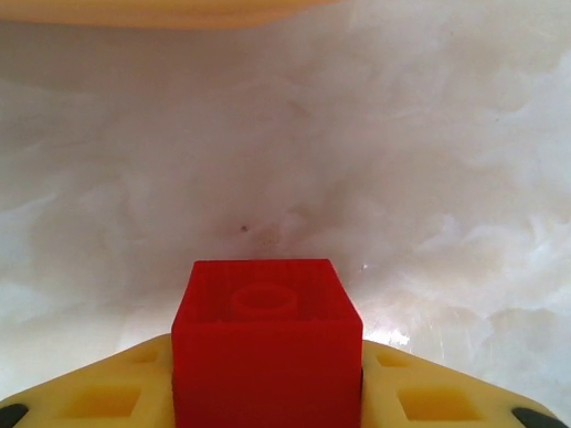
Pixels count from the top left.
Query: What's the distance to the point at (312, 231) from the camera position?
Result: 112mm.
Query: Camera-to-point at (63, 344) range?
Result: 111mm.
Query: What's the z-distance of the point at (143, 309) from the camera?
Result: 111mm.
